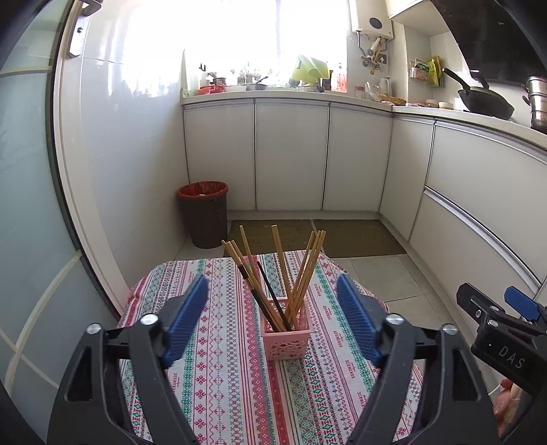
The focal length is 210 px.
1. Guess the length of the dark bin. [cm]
37.5
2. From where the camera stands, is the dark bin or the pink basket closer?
pink basket
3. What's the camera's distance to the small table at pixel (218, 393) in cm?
26.0
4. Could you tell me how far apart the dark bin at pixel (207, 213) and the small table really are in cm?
83.1
